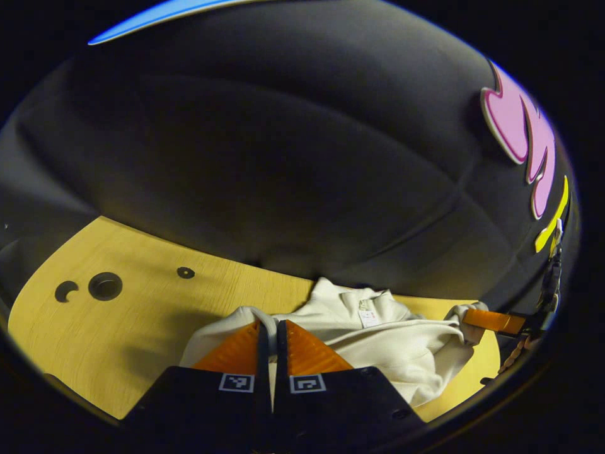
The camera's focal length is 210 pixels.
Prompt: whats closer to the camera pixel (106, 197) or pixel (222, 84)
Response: Going with pixel (222, 84).

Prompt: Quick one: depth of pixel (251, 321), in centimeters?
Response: I'd say 11.8 centimetres.

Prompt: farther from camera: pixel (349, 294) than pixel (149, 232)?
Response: Yep

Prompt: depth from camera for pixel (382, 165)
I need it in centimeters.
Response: Its depth is about 14.2 centimetres.

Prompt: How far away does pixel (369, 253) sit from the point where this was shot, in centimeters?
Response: Close to 23.1 centimetres.

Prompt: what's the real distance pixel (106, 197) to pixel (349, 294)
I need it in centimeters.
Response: About 39.6 centimetres.

